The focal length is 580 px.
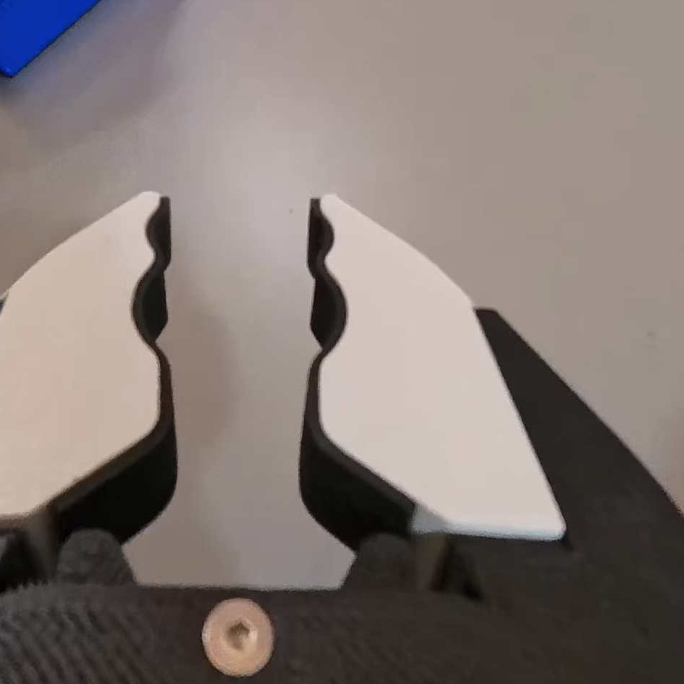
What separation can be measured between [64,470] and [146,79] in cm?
34.9

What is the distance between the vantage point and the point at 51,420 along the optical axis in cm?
7.2

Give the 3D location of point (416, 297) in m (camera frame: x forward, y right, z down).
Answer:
(0.101, 0.011, -0.009)

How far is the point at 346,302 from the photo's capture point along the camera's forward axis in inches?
3.86

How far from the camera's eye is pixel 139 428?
2.89 inches

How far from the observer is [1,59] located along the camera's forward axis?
36.9cm

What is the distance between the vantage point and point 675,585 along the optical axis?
0.234ft

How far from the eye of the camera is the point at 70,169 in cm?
32.7

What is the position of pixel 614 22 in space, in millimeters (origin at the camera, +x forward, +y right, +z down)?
(274, 124, -152)

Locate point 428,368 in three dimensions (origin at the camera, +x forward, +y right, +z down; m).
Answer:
(0.089, 0.011, 0.002)

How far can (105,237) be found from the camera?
0.103 meters

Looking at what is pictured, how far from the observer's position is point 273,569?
0.711 ft

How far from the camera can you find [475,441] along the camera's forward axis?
0.265 ft
